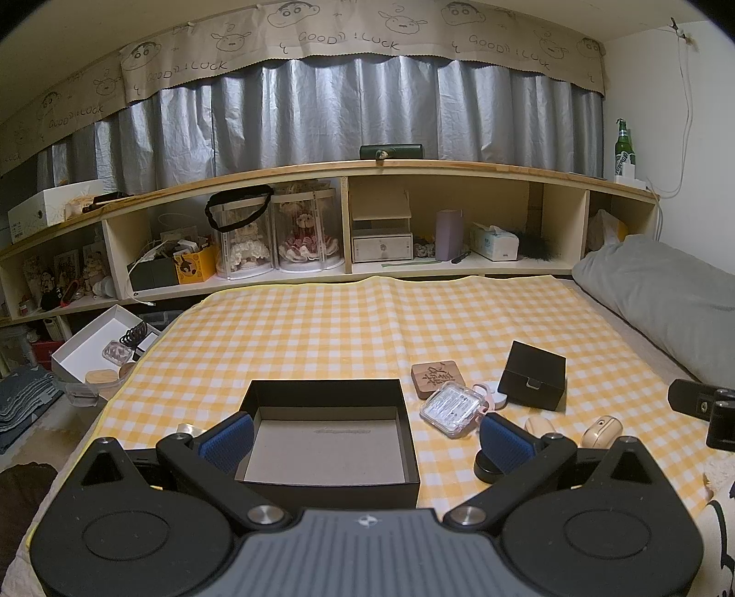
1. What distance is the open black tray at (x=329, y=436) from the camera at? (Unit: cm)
~43.5 cm.
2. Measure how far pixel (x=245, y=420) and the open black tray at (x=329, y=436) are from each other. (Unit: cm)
~32.6 cm.
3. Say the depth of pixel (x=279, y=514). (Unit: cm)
~6.0 cm.
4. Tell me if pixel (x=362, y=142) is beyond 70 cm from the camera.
Yes.
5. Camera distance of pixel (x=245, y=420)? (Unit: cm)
~12.5 cm.
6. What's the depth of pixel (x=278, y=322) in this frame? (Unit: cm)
~69.6 cm.
